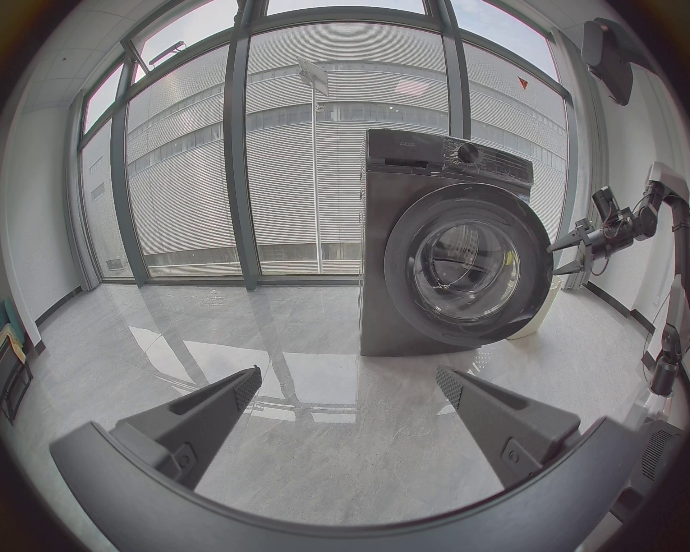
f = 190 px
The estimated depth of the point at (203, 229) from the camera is one hundred twenty-seven centimetres.
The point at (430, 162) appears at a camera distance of forty-three centimetres.
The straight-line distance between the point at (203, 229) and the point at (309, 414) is one hundred fifty-two centimetres.
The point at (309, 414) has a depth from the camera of fifty-four centimetres.
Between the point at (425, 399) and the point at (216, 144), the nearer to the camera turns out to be the point at (425, 399).
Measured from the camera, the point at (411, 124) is ninety-eight centimetres away.
